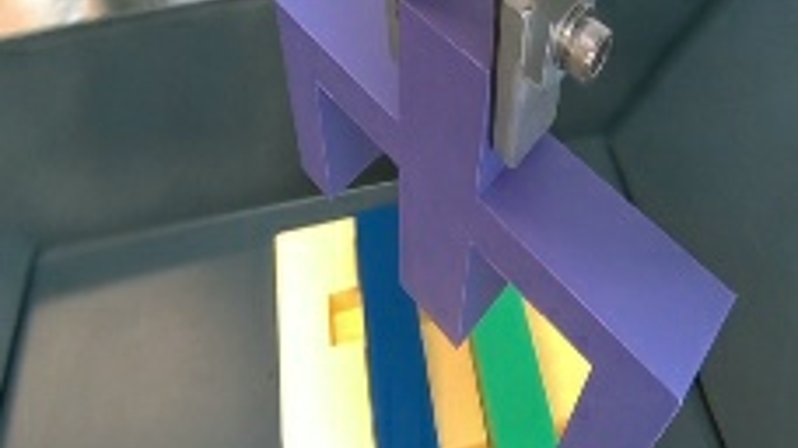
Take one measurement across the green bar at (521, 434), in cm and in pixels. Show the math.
Physical size ≈ 3.8 cm
Opposite edges: (490, 442), (551, 427)
Size in pixels = √((551 − 490)² + (442 − 427)²) = 63 px
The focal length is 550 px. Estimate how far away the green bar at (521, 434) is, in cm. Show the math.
Depth = focal length × physical size ÷ size in pixels = 550 × 3.8 ÷ 63 = 33.2 cm
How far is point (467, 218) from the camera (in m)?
0.159
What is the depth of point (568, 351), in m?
0.379
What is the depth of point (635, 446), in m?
0.145
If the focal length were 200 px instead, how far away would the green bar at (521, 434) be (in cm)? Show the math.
Depth = focal length × physical size ÷ size in pixels = 200 × 3.8 ÷ 63 = 12.1 cm
